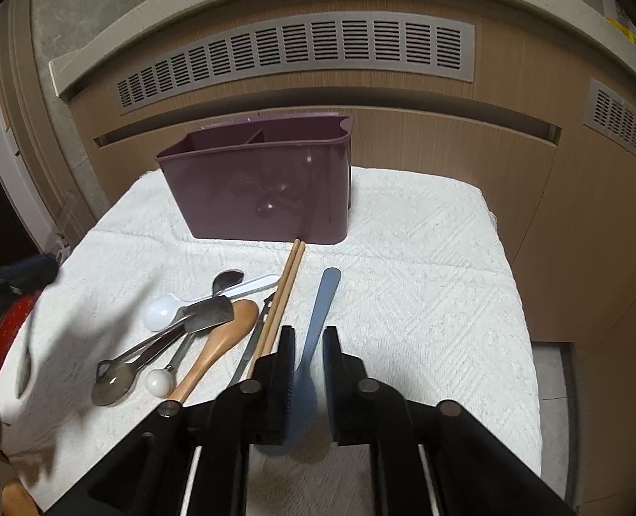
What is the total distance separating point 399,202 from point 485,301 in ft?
0.506

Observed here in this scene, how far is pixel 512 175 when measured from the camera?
0.304 meters

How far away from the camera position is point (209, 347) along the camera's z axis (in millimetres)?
182

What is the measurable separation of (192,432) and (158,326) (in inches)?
6.88

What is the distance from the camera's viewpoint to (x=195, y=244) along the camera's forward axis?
0.278m

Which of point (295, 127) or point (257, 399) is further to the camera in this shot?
point (295, 127)

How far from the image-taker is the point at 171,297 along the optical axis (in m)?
0.222

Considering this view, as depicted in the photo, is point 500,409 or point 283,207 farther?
point 283,207

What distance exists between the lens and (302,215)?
0.240 meters

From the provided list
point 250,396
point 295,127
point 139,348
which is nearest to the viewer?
point 250,396

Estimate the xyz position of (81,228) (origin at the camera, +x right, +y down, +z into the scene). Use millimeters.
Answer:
(-593, -79, 477)

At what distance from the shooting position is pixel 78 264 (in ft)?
0.906

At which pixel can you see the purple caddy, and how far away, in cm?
(262,186), 22.3 cm

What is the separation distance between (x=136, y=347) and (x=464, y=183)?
42.9 cm

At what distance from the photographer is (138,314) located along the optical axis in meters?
0.213

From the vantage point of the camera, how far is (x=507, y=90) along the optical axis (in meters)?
0.227

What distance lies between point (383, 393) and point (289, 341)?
0.161 feet

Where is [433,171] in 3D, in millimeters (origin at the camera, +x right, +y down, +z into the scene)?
(164, -123, 345)

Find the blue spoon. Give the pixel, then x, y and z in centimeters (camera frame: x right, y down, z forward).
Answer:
(315, 330), at (-0.2, 5.4, 19.5)
